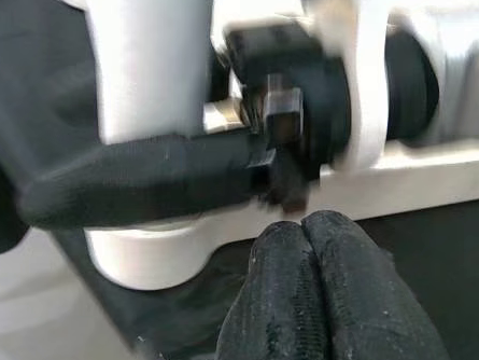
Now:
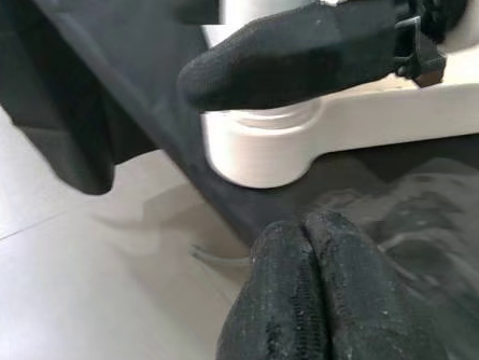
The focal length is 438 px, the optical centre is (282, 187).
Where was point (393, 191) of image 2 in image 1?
hidden
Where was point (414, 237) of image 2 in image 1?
hidden
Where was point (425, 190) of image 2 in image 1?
hidden
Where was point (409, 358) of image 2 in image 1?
on the gripper
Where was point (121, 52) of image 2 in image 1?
[10, 103]
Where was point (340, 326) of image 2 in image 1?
on the gripper
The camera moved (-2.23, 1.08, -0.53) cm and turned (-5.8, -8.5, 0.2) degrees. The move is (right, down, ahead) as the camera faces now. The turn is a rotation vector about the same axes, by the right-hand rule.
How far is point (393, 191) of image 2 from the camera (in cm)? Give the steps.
Same point in image 1: hidden, so can't triangulate
Estimated depth ≈ 23.1 cm
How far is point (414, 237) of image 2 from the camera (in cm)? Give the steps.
Same point in image 1: hidden, so can't triangulate
Estimated depth ≈ 21.1 cm
